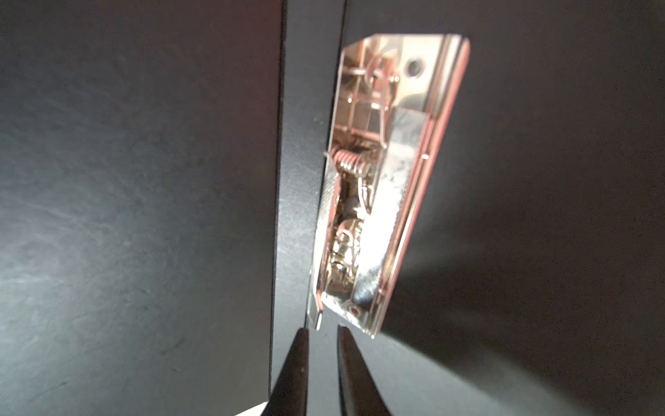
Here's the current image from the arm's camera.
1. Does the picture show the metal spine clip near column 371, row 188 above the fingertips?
yes
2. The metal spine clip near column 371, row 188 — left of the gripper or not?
no
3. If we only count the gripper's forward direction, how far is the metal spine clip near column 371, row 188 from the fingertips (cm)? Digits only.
1.6
